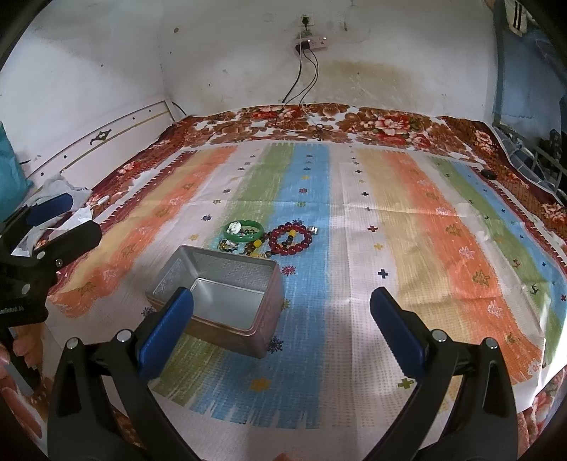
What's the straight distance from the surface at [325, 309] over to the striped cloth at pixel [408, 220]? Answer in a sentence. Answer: As the crow flies, the surface at [325, 309] to the striped cloth at pixel [408, 220] is 0.27 metres.
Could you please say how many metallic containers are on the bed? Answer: There is one metallic container on the bed.
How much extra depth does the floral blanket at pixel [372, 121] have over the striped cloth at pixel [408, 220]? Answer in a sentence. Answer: Compared with the striped cloth at pixel [408, 220], the floral blanket at pixel [372, 121] is farther from the lens by 0.49 metres.
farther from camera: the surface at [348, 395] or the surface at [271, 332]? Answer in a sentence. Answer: Comparing the surface at [348, 395] with the surface at [271, 332], the object at greater depth is the surface at [271, 332].
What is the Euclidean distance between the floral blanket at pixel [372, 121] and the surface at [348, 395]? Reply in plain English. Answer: Straight-line distance, the floral blanket at pixel [372, 121] to the surface at [348, 395]: 1.06 metres.
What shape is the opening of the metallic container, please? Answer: Rectangular with rounded corners
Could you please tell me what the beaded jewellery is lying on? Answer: The beaded jewellery is lying on the striped cloth that covers the bed.
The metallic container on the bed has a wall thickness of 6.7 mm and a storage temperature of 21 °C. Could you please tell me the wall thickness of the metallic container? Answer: 6.7 mm
